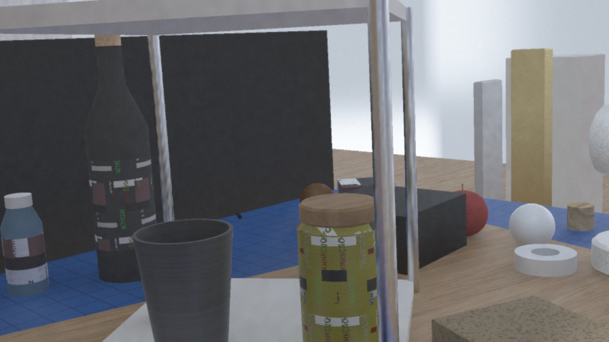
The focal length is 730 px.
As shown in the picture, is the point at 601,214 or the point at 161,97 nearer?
the point at 161,97

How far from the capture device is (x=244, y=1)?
1.363 ft

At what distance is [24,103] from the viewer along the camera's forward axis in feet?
3.407

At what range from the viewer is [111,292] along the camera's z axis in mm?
849

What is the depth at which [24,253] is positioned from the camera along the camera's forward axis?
840 mm

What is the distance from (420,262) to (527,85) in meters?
1.364

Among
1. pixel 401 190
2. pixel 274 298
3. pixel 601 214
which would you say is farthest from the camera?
pixel 601 214

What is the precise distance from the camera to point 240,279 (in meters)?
0.819

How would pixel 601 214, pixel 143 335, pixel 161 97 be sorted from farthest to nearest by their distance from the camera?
pixel 601 214
pixel 161 97
pixel 143 335

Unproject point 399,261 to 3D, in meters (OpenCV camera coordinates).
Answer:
(0.111, 0.106, 0.850)

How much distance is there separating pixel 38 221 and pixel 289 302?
327 millimetres

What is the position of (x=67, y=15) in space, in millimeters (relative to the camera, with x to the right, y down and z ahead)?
(-142, -93, 437)

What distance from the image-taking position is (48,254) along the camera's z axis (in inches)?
42.68

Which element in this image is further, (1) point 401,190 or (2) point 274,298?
(1) point 401,190

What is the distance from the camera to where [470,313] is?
0.584 metres

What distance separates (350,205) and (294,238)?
481 millimetres

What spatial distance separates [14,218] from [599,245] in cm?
66.5

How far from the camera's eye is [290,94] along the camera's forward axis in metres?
1.402

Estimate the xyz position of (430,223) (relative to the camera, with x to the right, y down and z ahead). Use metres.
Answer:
(0.153, 0.064, 0.879)

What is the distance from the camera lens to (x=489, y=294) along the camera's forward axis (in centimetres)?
77.1

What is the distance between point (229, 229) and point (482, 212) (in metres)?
0.491

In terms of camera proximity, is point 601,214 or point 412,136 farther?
point 601,214

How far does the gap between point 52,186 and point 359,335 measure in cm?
66.3
